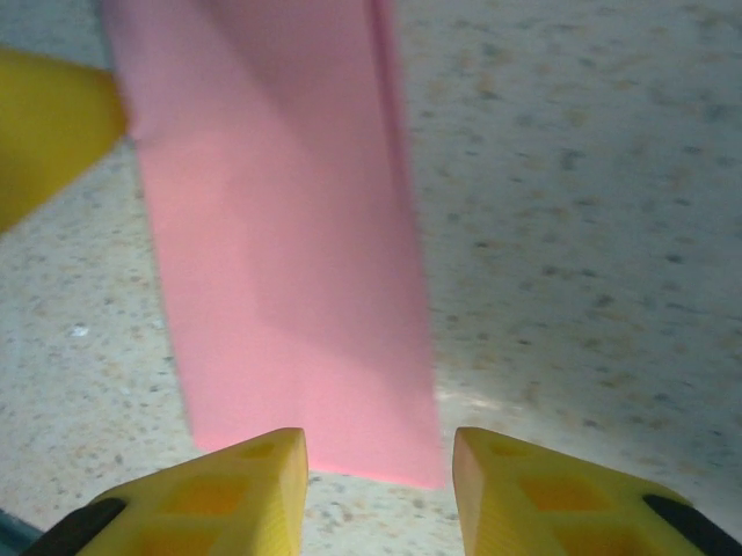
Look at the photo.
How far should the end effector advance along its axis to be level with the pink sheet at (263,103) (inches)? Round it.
3 inches

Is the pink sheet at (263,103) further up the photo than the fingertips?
yes

